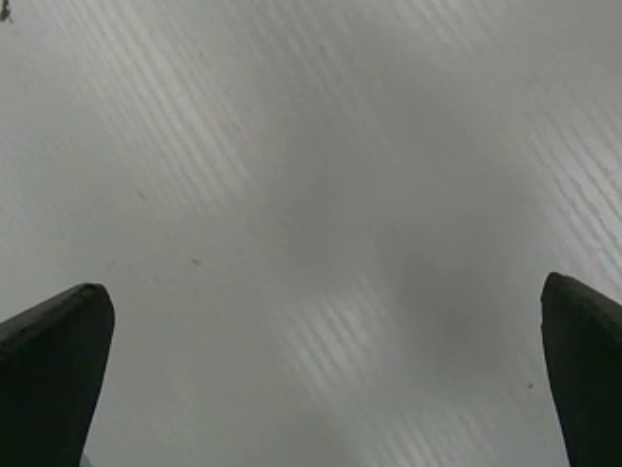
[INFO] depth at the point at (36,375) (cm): 11.7
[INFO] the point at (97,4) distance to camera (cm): 26.1
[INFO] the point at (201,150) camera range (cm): 25.8
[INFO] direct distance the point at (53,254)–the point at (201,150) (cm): 6.8
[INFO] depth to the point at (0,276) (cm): 28.1
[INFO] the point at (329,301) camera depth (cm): 25.5
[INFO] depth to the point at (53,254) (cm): 27.5
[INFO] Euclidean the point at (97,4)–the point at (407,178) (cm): 12.4
